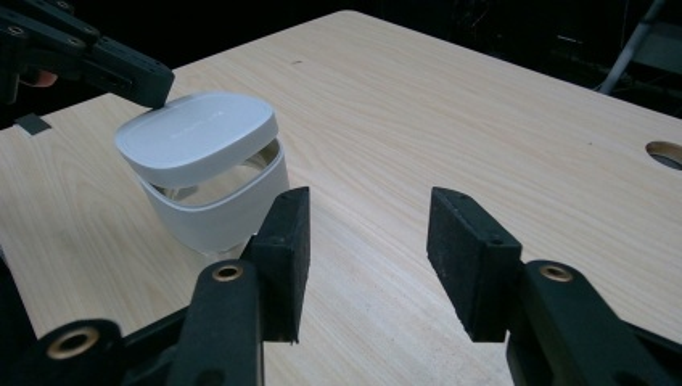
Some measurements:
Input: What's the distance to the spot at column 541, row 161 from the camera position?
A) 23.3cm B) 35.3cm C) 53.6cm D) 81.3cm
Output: B
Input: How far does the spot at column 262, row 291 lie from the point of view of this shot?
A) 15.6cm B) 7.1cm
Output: B
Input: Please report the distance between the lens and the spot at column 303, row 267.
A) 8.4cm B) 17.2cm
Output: A
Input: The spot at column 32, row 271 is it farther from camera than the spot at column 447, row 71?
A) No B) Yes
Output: A
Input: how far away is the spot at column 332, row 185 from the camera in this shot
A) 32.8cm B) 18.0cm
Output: A
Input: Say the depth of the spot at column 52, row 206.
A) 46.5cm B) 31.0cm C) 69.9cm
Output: B
